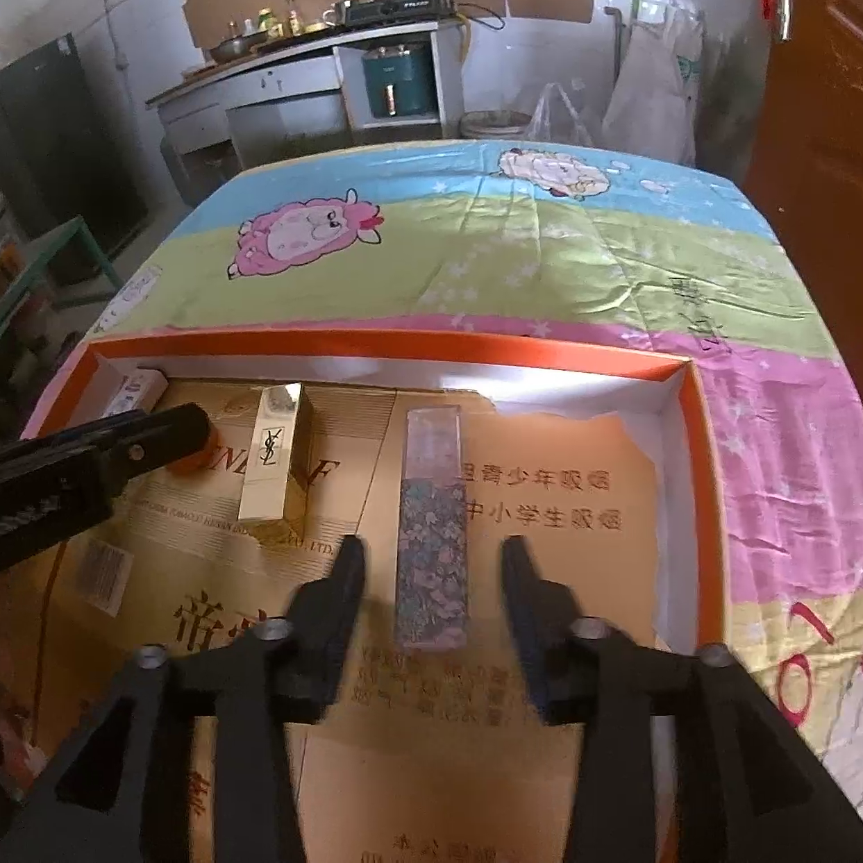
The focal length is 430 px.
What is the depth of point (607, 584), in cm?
12.3
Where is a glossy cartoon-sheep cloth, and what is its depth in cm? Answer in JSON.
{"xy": [513, 266], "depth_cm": 21.8}
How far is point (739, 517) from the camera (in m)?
0.132
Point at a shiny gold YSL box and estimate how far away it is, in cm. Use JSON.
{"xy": [274, 459], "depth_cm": 14.2}
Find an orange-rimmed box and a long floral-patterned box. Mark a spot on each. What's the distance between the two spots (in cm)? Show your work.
Orange-rimmed box: at (375, 346), depth: about 15.7 cm
Long floral-patterned box: at (430, 536), depth: about 12.0 cm
Gap across the image: about 6.6 cm
Depth gap = 15.7 - 12.0 = 3.7 cm
Distance = sqrt(gap across the image^2 + depth gap^2) = sqrt(6.6^2 + 3.7^2) = 7.6 cm
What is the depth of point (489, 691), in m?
0.110
